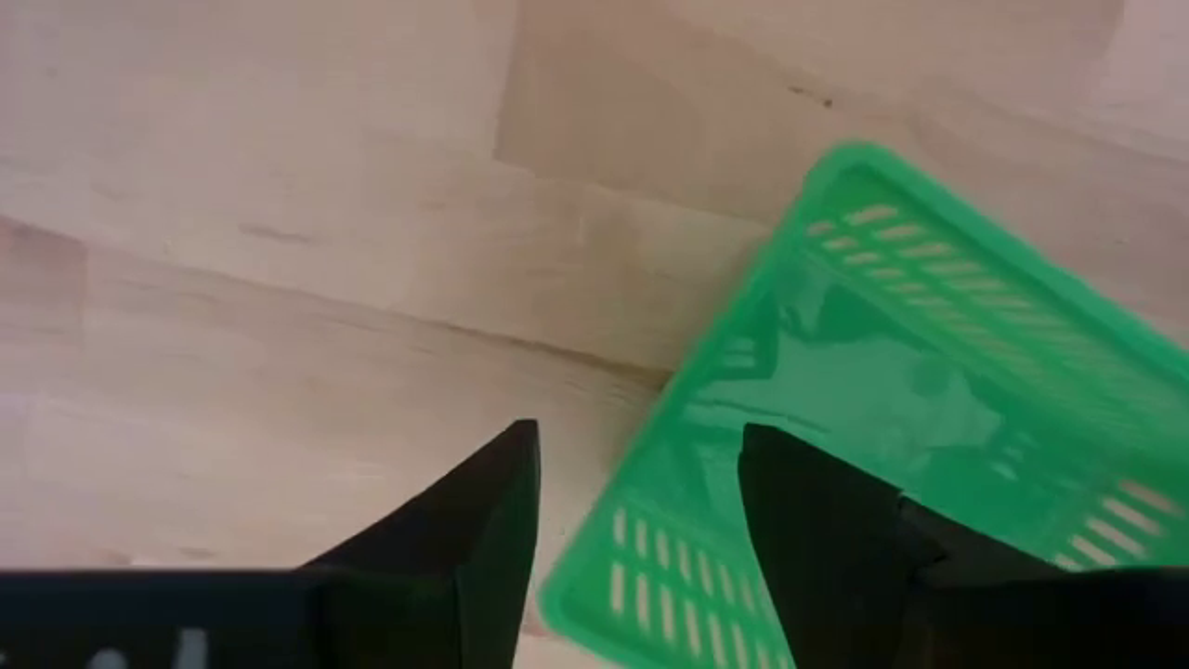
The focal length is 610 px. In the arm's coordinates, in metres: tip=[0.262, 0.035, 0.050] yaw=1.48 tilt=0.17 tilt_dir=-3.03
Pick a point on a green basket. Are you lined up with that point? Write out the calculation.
Green basket: at (894, 428)
Spot straight below the gripper: (637, 362)
Gap right in the image ≈ 0.074 m
Gap up in the image ≈ -0.018 m
Image right, in the arm's axes = (cos(yaw), sin(yaw)) = (cos(1.48), sin(1.48)) = (0.091, 0.996)
Image up, in the arm's axes = (-sin(yaw), cos(yaw)) = (-0.996, 0.091)
Move = gap right · image right + gap up · image up = 0.074 · (0.091, 0.996) + (-0.018) · (-0.996, 0.091) = (0.025, 0.072) m
New position = tip + move = (0.262, 0.035) + (0.025, 0.072) = (0.287, 0.107) m
Length of the move = √(0.025² + 0.072²) = 0.076 m
Lined up (within 0.02 m)? 0.076 ≥ 0.02, so no
